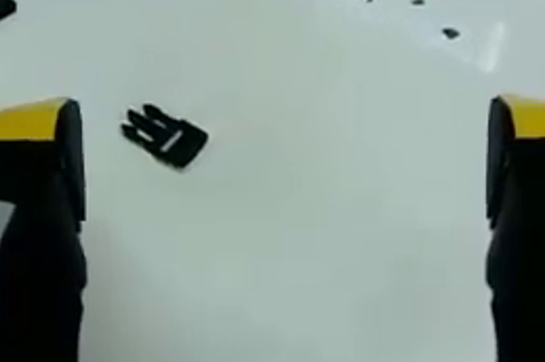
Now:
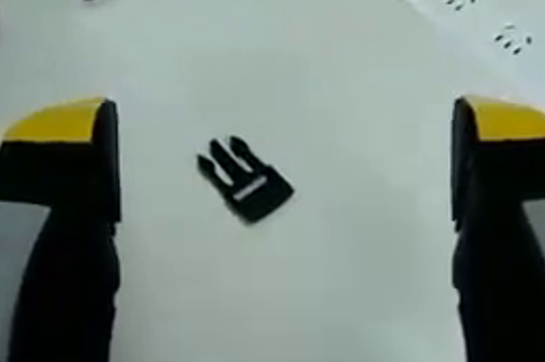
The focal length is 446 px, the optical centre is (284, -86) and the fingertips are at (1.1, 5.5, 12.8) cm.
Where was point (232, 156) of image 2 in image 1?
[148, 119]
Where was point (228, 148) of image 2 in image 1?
[143, 113]
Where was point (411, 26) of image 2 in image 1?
out of view
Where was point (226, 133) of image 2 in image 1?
[139, 102]
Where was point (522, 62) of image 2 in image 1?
[376, 7]
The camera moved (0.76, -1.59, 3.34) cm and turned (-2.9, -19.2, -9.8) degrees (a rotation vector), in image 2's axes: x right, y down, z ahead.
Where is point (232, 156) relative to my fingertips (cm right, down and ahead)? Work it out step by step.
In image 1: (148, 119)
Lens distortion: too large to triangulate
Estimated depth ≈ 13.7 cm
Right of the camera ≈ -1.8 cm
Down from the camera ≈ 8.4 cm
From the fingertips = (right, down, depth) − fingertips = (-1.8, 8.4, 13.7) − (1.1, 5.5, 12.8) = (-2.9, 2.9, 0.9) cm
Between the fingers? no
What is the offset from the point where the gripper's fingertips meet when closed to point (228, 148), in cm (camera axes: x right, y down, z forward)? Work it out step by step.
In image 1: (143, 113)
Lens distortion: noticeable, but triangulation still works here
With the camera's turn undone = (143, 113) rotated by (2.9, 19.2, 9.8) degrees = (270, 64)
Shift in y = 64 − 148 = -84 px
Pixels from centre = 64 − (-86) = 150 px
Depth = (focal length × move down − pixels from centre × move ahead) ÷ shift = (446 × (-1.59) − 150 × 3.34) ÷ (-84) = (-709.14 − 501) ÷ (-84) = -1210.14 ÷ (-84) = 14.4 cm
Right of the camera ≈ -2.0 cm
Down from the camera ≈ 8.4 cm
From the fingertips = (right, down, depth) − fingertips = (-2.0, 8.4, 14.4) − (1.1, 5.5, 12.8) = (-3.1, 2.9, 1.6) cm
Between the fingers? no
